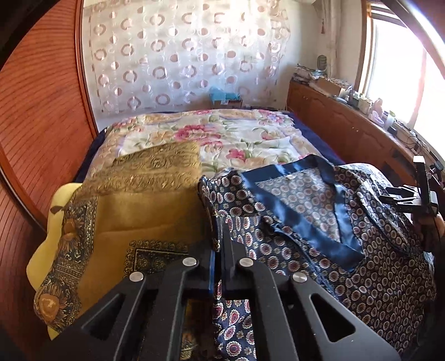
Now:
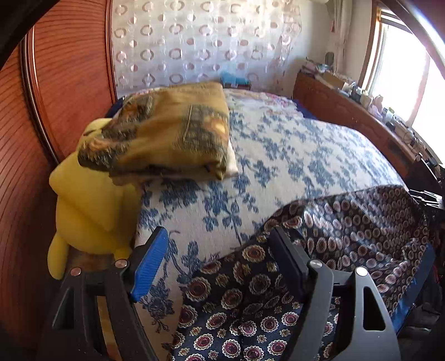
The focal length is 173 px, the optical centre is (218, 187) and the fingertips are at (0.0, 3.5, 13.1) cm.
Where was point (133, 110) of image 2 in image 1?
[72, 232]
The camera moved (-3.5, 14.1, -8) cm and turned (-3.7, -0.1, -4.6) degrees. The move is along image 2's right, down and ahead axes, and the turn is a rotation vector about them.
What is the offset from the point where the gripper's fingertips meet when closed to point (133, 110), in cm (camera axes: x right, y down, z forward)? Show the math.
In image 1: (72, 232)
Lens distortion: too large to triangulate
Depth by eye ≈ 21.5 cm
Right of the camera ≈ -12.7 cm
Down from the camera ≈ -11.4 cm
From the fingertips = (right, down, depth) - fingertips = (-12.7, -11.4, 21.5) - (0.0, 3.5, 13.1) = (-12.7, -14.9, 8.4) cm
Between the fingers? no
